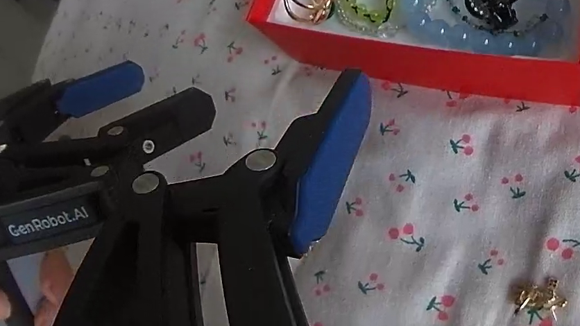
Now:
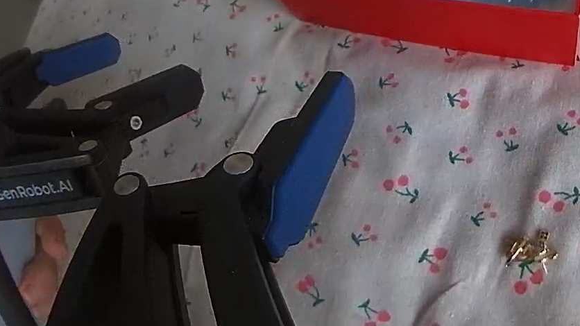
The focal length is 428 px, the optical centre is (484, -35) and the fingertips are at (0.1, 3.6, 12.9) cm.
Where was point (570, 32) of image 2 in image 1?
[576, 73]
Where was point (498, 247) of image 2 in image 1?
[506, 294]
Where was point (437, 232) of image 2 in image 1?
[444, 280]
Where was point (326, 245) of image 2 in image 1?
[333, 293]
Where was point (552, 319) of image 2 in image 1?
out of view
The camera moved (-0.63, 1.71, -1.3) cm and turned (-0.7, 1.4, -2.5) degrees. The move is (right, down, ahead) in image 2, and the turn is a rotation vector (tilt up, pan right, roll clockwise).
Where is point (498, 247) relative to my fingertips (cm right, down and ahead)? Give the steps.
Same point in image 1: (506, 294)
Lens distortion: too large to triangulate
Estimated depth ~ 16.6 cm
Right of the camera ~ 0.6 cm
Down from the camera ~ 13.0 cm
Offset = (right, down, depth) - fingertips = (0.6, 13.0, 16.6) - (0.1, 3.6, 12.9) = (0.5, 9.4, 3.7) cm
Between the fingers? no
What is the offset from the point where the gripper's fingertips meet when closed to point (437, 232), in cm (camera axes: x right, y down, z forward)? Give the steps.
Same point in image 1: (444, 280)
Lens distortion: too large to triangulate
Estimated depth ~ 17.3 cm
Right of the camera ~ -2.2 cm
Down from the camera ~ 12.6 cm
Offset = (right, down, depth) - fingertips = (-2.2, 12.6, 17.3) - (0.1, 3.6, 12.9) = (-2.3, 9.0, 4.4) cm
Between the fingers? no
